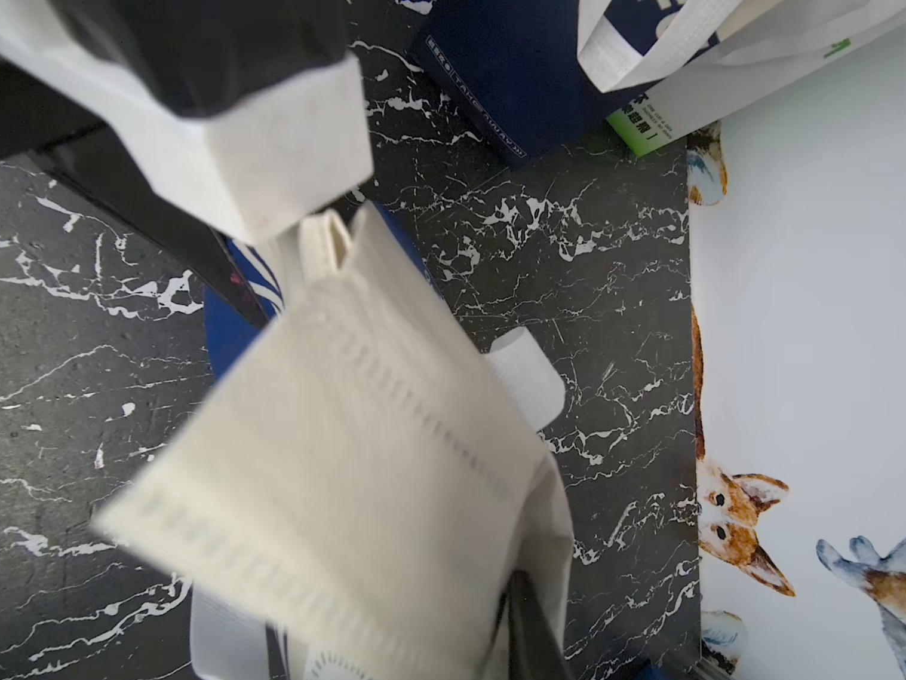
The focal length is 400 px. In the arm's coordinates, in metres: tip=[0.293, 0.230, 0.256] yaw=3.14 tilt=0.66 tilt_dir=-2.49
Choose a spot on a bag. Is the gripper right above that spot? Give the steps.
Bag: at (811, 31)
Where the gripper would land: (323, 411)
Offset right in the image ≈ 0.277 m
Offset up in the image ≈ 0.241 m
Image right, in the arm's axes = (cos(yaw), sin(yaw)) = (cos(3.14), sin(3.14)) = (-1.000, 0.002)
Image up, in the arm's axes = (-sin(yaw), cos(yaw)) = (-0.002, -1.000)
Move = offset right × image right + offset up × image up = 0.277 × (-1.000, 0.002) + 0.241 × (-0.002, -1.000) = (-0.277, -0.240) m
Goal = tip + move = (0.293, 0.230) + (-0.277, -0.240) = (0.016, -0.010) m
Length of the move = √((-0.277)² + (-0.240)²) = 0.367 m
Lined up (within 0.02 m)? 0.367 ≥ 0.02, so no
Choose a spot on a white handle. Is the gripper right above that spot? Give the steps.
White handle: at (612, 63)
Where the gripper would land: (323, 411)
Offset right in the image ≈ 0.122 m
Offset up in the image ≈ 0.189 m
Image right, in the arm's axes = (cos(yaw), sin(yaw)) = (cos(3.14), sin(3.14)) = (-1.000, 0.002)
Image up, in the arm's axes = (-sin(yaw), cos(yaw)) = (-0.002, -1.000)
Move = offset right × image right + offset up × image up = 0.122 × (-1.000, 0.002) + 0.189 × (-0.002, -1.000) = (-0.122, -0.189) m
Goal = tip + move = (0.293, 0.230) + (-0.122, -0.189) = (0.171, 0.041) m
Length of the move = √((-0.122)² + (-0.189)²) = 0.225 m
Lined up (within 0.02 m)? 0.225 ≥ 0.02, so no
